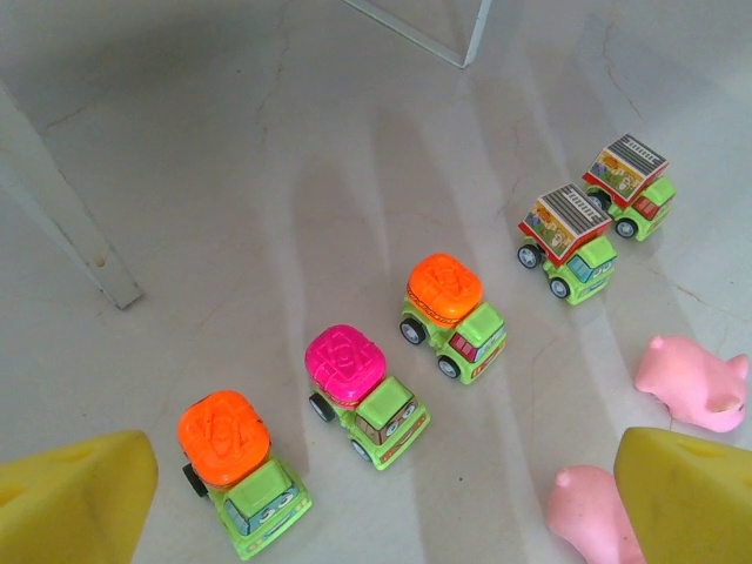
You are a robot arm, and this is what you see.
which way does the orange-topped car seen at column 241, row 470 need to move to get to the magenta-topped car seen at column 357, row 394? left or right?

Right.

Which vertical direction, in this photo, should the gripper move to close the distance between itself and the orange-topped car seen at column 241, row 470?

Down.

